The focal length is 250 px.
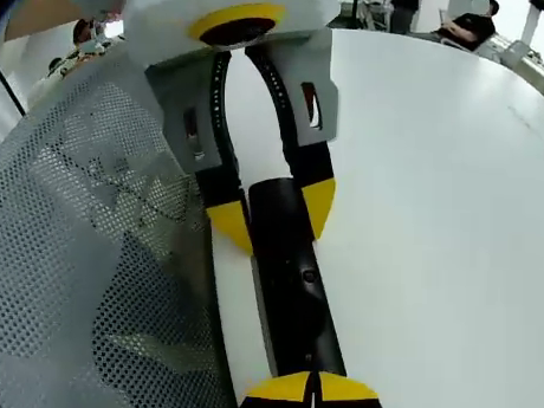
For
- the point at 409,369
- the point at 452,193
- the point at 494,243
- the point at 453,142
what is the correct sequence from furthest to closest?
the point at 453,142 → the point at 452,193 → the point at 494,243 → the point at 409,369

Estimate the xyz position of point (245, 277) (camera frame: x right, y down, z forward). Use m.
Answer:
(-0.019, 0.048, 0.161)

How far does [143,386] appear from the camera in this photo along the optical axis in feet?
0.33

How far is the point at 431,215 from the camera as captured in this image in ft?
0.57

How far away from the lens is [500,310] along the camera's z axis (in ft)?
0.38

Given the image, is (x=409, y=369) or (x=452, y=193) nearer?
(x=409, y=369)

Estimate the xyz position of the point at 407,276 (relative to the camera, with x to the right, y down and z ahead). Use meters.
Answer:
(0.092, 0.047, 0.146)

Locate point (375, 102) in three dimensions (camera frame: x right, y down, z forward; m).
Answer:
(0.126, -0.138, 0.285)

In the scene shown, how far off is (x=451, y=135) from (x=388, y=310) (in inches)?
9.35

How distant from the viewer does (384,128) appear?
0.25m

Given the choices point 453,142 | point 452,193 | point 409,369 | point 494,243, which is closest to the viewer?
point 409,369

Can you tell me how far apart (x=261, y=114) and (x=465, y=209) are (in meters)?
0.24

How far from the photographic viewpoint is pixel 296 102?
11.9 cm

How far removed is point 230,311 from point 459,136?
0.32 m

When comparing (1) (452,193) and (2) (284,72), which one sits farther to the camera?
(1) (452,193)

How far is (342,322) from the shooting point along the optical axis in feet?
0.44

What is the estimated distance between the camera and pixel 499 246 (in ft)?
0.48

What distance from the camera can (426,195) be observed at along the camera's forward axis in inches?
7.33

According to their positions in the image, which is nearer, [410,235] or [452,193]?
[410,235]

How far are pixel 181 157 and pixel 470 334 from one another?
0.701 ft

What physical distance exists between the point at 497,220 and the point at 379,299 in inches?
5.99

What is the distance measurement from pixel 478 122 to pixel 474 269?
26.2 cm

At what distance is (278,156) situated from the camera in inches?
9.07
